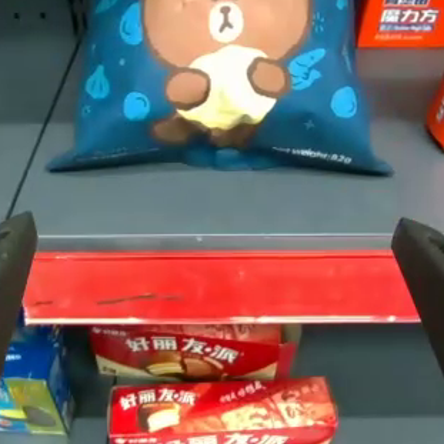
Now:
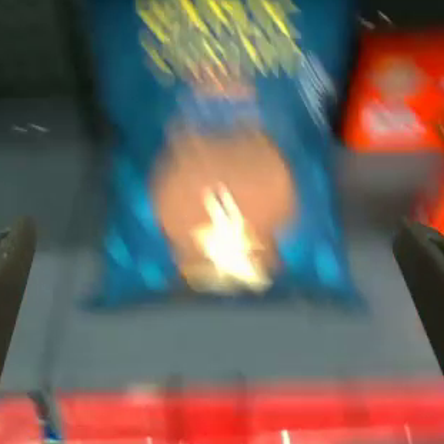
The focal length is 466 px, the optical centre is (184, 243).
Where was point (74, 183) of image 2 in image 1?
[52, 72]
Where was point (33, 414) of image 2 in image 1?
out of view
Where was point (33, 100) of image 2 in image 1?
out of view
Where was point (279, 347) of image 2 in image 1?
[285, 212]
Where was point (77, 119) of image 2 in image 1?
[59, 12]
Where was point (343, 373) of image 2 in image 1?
[362, 237]
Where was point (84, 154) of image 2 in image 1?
[65, 50]
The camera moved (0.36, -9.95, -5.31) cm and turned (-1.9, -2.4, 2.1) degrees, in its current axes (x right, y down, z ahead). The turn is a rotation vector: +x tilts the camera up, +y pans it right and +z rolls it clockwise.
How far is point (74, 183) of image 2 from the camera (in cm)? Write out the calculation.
Same point in image 1: (52, 72)
Lens distortion: small
With the camera's turn undone = (52, 72) rotated by (1.9, 2.4, -2.1) degrees = (65, 61)
Shift in y = 61 − 183 = -122 px
Pixels from centre = 61 − 243 = -182 px
Depth = (focal length × move down − pixels from centre × move ahead) / shift = (466 × (-9.95) − (-182) × (-5.31)) / (-122) = (-4636.7 − 966.42) / (-122) = -5603.12 / (-122) = 45.9 cm
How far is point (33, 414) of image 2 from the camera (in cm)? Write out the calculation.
Same point in image 1: out of view, so can't triangulate
Estimated depth ≈ 30.5 cm
